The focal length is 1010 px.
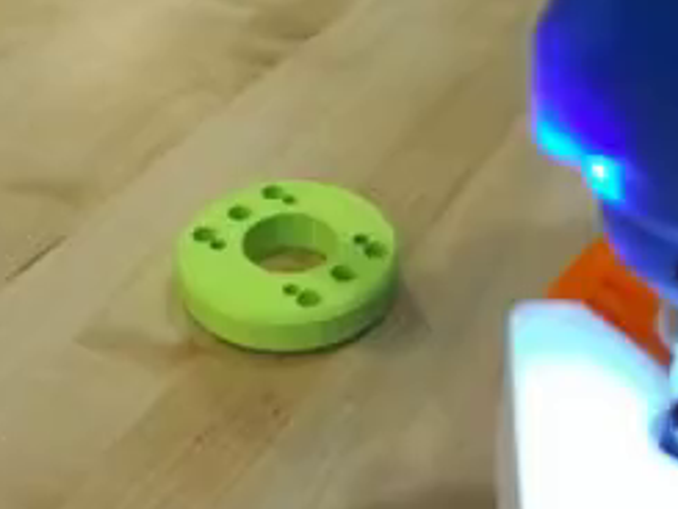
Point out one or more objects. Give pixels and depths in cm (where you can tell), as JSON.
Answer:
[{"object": "white holder", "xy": [596, 507]}, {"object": "round green disc", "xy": [289, 264], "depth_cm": 42.2}]

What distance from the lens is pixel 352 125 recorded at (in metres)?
0.509

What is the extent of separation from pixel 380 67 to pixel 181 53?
109mm

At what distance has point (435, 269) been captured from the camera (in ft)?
1.396

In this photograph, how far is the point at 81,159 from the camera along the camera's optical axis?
0.484 m

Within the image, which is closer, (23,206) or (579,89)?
(579,89)

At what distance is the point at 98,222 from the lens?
44.8 cm

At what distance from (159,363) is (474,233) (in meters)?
0.146

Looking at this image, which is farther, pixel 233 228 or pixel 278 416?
pixel 233 228

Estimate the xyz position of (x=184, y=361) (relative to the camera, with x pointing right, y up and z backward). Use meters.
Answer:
(-0.056, -0.039, -0.386)

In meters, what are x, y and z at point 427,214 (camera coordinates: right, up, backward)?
(0.041, 0.018, -0.454)

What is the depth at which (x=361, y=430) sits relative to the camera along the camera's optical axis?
0.360m

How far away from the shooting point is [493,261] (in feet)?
1.405

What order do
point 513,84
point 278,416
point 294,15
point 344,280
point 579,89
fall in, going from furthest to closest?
point 294,15, point 513,84, point 344,280, point 278,416, point 579,89

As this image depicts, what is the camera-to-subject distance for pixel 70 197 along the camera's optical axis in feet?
1.516

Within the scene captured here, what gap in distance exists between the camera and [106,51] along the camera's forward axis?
56.3 centimetres

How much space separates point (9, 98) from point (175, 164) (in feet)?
0.339

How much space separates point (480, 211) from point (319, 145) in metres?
0.091
